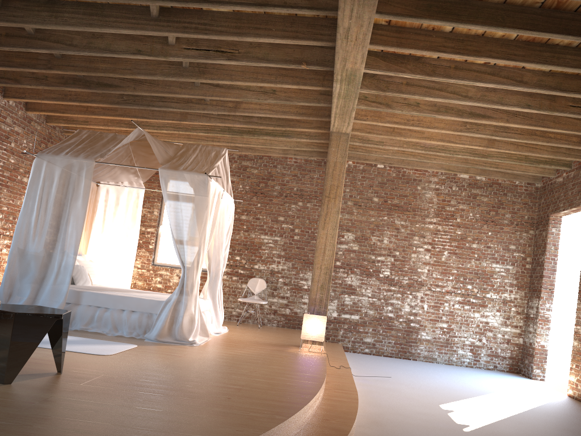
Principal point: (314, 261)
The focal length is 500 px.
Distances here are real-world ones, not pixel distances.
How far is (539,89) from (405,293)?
191 inches

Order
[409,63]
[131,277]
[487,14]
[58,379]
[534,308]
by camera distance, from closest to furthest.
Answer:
[58,379] < [487,14] < [409,63] < [131,277] < [534,308]

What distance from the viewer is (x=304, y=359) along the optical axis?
6.11 meters

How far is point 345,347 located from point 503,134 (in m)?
4.73

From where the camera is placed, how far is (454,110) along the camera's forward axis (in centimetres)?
680

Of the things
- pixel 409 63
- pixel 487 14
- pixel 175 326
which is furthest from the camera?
pixel 175 326

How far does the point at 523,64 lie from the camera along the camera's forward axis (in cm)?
508

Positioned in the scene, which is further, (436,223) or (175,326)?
(436,223)

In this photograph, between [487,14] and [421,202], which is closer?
[487,14]

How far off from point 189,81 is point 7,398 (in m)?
4.52

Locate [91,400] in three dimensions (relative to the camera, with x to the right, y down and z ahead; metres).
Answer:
(-1.45, 0.90, 3.25)

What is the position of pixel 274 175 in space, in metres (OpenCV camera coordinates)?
(-0.80, -1.68, 9.81)

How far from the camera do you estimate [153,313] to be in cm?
622

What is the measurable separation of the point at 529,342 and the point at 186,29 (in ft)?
25.6

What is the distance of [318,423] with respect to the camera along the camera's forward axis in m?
3.95

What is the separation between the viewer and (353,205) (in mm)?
9771

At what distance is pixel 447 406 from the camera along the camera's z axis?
5855 mm

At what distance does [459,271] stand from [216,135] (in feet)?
17.3

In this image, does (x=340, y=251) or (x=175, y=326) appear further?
(x=340, y=251)

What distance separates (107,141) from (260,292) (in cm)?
403

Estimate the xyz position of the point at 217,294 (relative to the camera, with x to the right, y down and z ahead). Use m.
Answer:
(-1.51, 0.51, 7.67)

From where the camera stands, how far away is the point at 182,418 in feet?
10.2

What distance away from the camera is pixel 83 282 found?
6.97 meters
